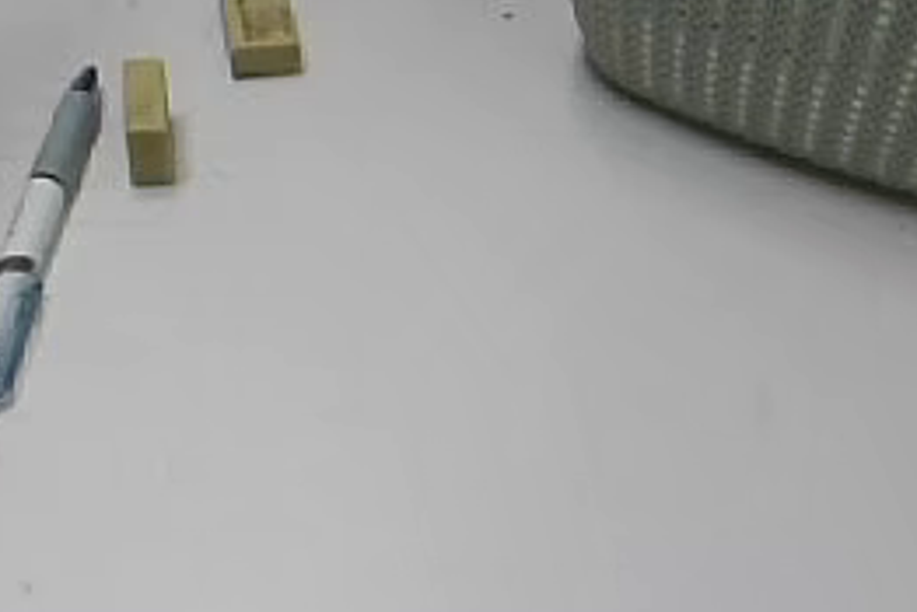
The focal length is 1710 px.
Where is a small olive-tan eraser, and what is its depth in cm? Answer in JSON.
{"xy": [152, 141], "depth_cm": 47.9}
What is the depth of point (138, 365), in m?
0.448
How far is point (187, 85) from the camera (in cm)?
51.9
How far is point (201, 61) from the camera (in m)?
0.527
